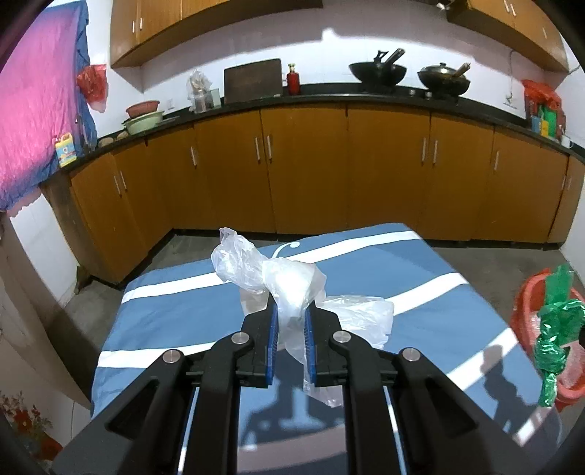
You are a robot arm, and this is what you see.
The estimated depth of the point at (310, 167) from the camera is 1000mm.
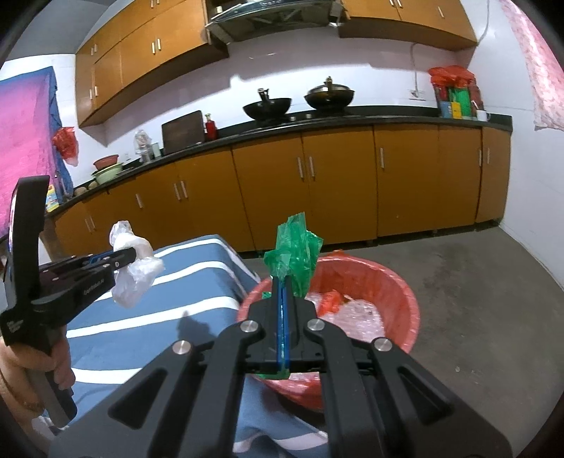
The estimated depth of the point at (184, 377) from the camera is 54mm.
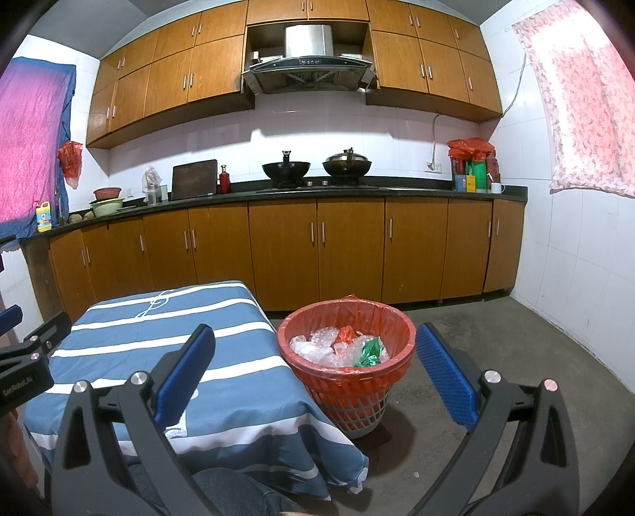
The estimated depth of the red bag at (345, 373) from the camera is 346mm.
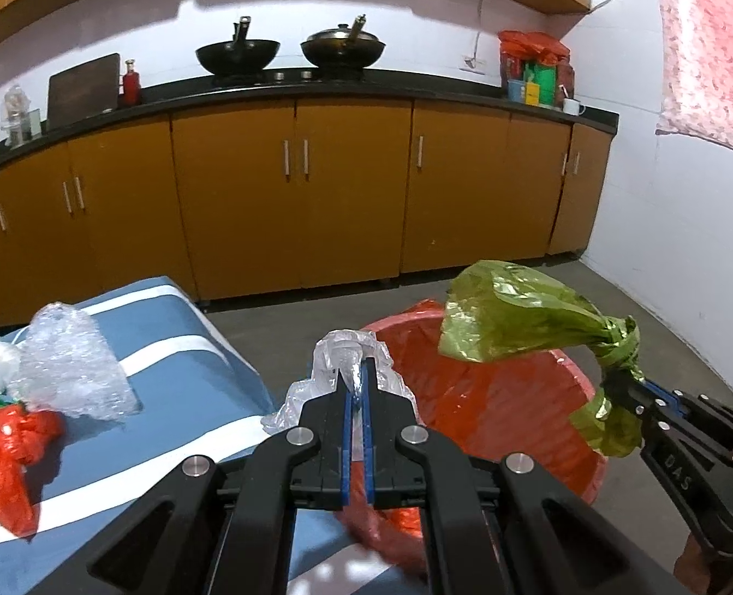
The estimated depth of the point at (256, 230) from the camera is 1041mm.
